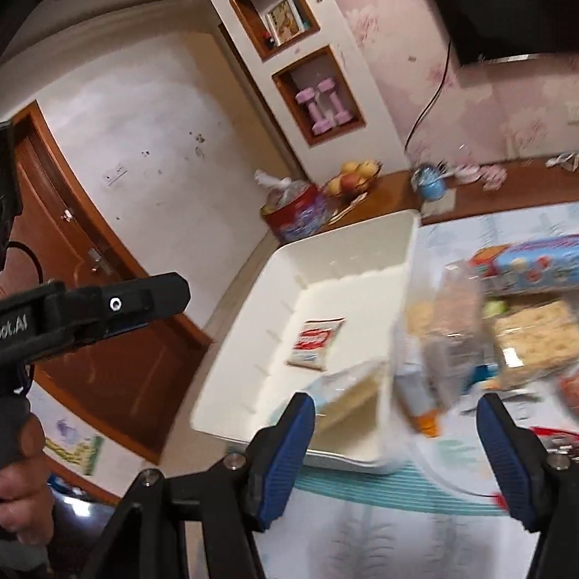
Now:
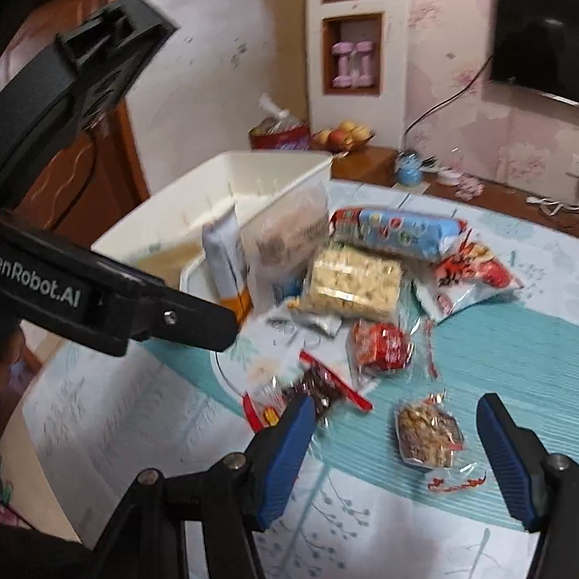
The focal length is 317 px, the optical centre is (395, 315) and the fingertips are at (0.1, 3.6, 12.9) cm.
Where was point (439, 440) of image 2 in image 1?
out of view
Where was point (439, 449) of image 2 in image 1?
out of view
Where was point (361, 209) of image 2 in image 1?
[492, 259]
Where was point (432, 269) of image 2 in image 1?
out of view
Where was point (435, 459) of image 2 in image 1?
out of view
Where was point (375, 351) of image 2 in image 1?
out of view
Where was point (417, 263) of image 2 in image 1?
[572, 292]
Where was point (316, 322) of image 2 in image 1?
[523, 393]
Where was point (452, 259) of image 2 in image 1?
out of view
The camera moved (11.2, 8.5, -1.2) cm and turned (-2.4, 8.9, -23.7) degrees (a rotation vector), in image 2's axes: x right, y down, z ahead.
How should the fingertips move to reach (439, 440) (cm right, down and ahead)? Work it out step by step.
Same point in image 1: out of view, so can't triangulate
Depth ≈ 20.4 cm
Right of the camera ≈ 3.1 cm
Down from the camera ≈ 8.6 cm
Offset = (right, down, depth) − fingertips = (3.1, 8.6, 20.4) − (0.1, 3.6, 12.9) = (3.0, 5.0, 7.5) cm
If I closed now, would that point be between the fingertips? no
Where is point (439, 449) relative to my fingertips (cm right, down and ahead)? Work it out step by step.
Same point in image 1: out of view, so can't triangulate
Depth ≈ 20.1 cm
Right of the camera ≈ 3.0 cm
Down from the camera ≈ 9.1 cm
Offset = (right, down, depth) − fingertips = (3.0, 9.1, 20.1) − (0.1, 3.6, 12.9) = (2.9, 5.5, 7.2) cm
If I closed now, would that point be between the fingertips? no
